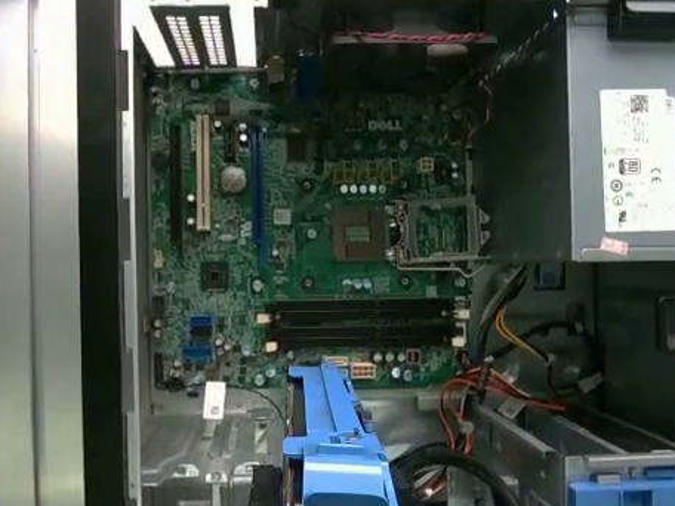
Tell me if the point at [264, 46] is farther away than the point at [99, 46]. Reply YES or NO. YES.
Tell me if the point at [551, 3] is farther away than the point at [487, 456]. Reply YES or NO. NO.
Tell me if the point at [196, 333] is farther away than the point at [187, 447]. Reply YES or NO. YES.
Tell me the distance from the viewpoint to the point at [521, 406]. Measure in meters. About 0.425 metres.
